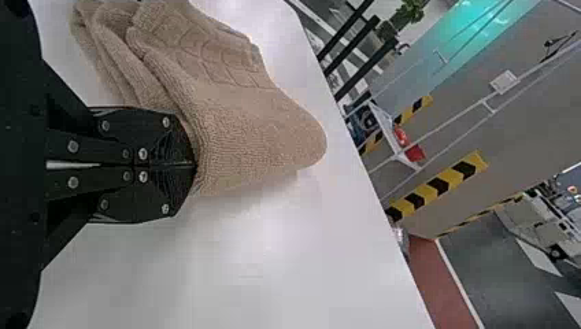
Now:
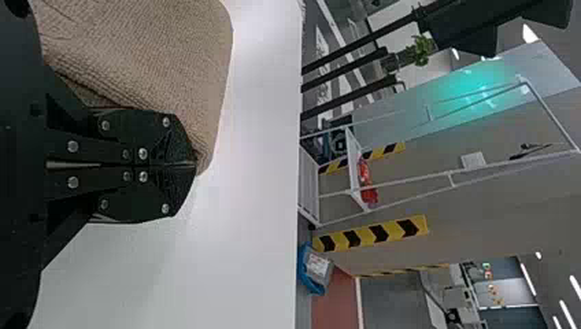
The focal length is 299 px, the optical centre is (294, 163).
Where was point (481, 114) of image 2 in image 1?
[494, 34]
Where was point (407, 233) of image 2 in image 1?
[466, 175]
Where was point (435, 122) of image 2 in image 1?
[451, 62]
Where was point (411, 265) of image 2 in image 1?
[484, 207]
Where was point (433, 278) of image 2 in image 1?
[516, 218]
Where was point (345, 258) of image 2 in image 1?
[415, 222]
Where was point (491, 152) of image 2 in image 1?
[518, 66]
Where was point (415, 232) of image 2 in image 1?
[474, 170]
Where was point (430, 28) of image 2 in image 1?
out of view
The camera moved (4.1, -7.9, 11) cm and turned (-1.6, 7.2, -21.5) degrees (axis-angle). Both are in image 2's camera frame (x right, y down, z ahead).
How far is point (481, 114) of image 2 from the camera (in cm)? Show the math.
In image 1: (494, 34)
Lens distortion: small
Without the rotation = (494, 34) rotated by (1.6, -7.2, 21.5) degrees = (477, 105)
Parallax in y = 105 - 114 = -9 px, too small to triangulate
Depth by eye ≈ 199.7 cm
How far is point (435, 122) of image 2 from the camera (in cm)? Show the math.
In image 1: (451, 62)
Lens distortion: small
Without the rotation = (451, 62) rotated by (1.6, -7.2, 21.5) degrees = (433, 114)
Parallax in y = 114 - 122 = -8 px, too small to triangulate
Depth by eye ≈ 215.0 cm
